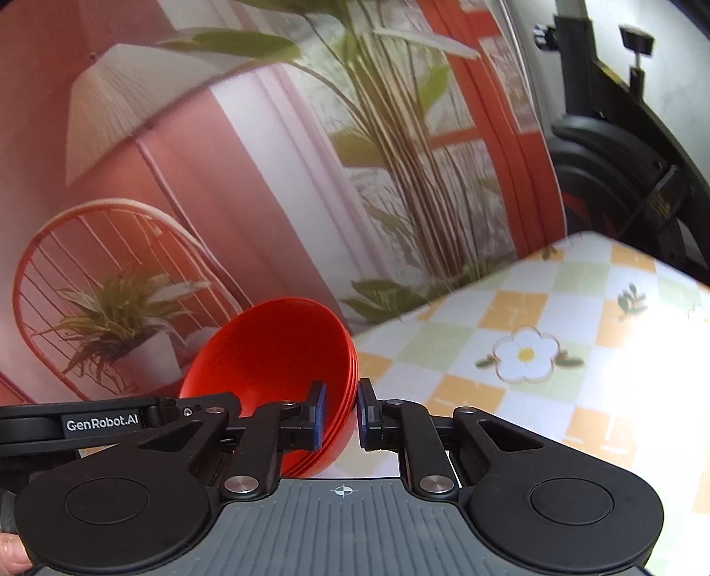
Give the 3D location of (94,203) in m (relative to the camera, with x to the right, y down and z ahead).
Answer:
(-0.323, -0.139, 0.332)

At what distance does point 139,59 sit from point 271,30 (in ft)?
0.540

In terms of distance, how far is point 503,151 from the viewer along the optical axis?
0.385m

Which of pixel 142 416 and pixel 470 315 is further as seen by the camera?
pixel 470 315

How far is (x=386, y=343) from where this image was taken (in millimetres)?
333

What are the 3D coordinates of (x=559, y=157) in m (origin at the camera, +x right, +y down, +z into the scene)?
(0.398, -0.276, 0.460)

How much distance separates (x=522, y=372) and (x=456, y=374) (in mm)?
55

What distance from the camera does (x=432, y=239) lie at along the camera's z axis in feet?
1.489

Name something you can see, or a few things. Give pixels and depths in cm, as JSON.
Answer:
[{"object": "checked table", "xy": [555, 310], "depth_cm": 25.0}]

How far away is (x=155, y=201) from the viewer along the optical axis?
0.360 meters

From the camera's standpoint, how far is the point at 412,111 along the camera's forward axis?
1.174ft

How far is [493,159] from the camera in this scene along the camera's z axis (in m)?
0.391

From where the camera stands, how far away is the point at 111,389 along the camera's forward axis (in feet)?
1.675

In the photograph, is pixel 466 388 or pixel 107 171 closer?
pixel 466 388

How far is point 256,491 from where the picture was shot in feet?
0.176

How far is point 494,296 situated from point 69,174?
0.534 m

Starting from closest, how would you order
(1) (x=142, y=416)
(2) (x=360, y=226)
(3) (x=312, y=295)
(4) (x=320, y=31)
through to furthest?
(1) (x=142, y=416) < (4) (x=320, y=31) < (2) (x=360, y=226) < (3) (x=312, y=295)

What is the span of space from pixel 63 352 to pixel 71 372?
5.2 cm
